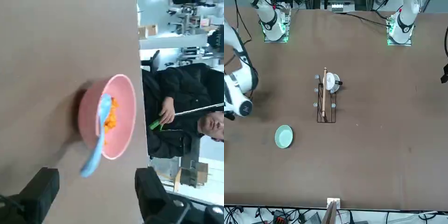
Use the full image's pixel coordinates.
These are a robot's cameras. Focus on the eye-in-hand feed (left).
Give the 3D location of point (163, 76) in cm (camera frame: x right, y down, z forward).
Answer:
(31.5, -21.7, 111.6)

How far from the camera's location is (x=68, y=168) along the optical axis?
27.6cm

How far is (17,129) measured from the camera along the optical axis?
19.2 cm

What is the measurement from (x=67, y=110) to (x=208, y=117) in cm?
102.9

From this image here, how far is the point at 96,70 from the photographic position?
1.062ft

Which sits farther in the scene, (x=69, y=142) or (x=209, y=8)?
(x=209, y=8)

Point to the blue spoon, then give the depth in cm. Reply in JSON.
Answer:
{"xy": [93, 160], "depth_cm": 20.9}

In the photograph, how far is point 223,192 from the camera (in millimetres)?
3952

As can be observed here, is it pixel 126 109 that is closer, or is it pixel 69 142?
pixel 69 142

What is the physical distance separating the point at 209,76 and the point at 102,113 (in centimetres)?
119.1

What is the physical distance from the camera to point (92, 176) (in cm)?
34.4

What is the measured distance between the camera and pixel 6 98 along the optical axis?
178 millimetres

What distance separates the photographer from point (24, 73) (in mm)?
194

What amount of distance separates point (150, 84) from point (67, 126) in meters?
0.885

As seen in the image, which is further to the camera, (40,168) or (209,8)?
(209,8)

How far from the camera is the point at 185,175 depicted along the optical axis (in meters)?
2.779

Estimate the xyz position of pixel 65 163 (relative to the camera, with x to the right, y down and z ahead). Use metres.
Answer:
(-0.070, 0.077, 0.268)

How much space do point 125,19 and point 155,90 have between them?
707 millimetres
